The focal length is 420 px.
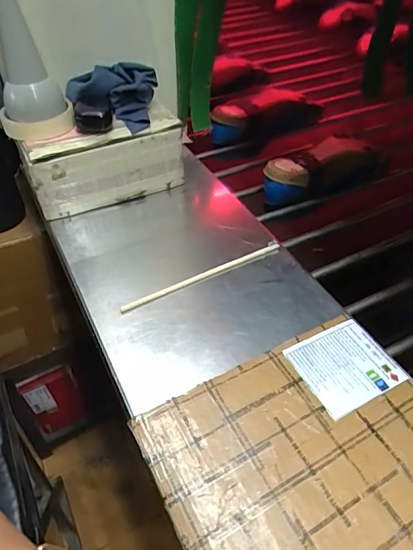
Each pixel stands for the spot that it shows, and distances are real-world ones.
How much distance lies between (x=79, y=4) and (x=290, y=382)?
596 millimetres

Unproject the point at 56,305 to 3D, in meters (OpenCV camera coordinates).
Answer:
(-0.268, 0.055, 0.756)

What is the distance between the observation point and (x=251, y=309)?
43.6 centimetres

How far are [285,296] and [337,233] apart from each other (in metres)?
0.332

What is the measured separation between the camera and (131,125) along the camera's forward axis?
20.74 inches

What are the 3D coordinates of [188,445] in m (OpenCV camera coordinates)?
(-0.014, 0.134, 0.332)

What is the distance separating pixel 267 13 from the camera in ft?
4.434

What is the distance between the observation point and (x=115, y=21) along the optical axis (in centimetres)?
72.9

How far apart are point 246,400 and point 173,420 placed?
0.063 m

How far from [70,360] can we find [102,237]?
0.454 m

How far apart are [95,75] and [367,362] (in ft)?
1.496

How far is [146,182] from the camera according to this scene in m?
0.559

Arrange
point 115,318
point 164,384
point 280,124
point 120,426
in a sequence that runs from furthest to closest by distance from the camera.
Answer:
point 120,426, point 280,124, point 115,318, point 164,384

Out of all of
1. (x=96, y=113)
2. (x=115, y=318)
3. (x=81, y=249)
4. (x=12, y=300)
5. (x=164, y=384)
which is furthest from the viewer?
(x=12, y=300)

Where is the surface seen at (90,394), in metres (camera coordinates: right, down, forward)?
(-0.285, 0.294, 1.043)

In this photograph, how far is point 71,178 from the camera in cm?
50.1

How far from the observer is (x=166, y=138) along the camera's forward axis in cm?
53.6

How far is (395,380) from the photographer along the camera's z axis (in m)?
0.373

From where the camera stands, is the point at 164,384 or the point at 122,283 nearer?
the point at 164,384

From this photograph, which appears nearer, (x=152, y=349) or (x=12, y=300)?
(x=152, y=349)

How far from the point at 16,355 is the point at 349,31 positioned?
1225 millimetres

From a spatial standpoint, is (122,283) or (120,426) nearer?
(122,283)

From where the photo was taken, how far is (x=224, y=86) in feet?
2.979
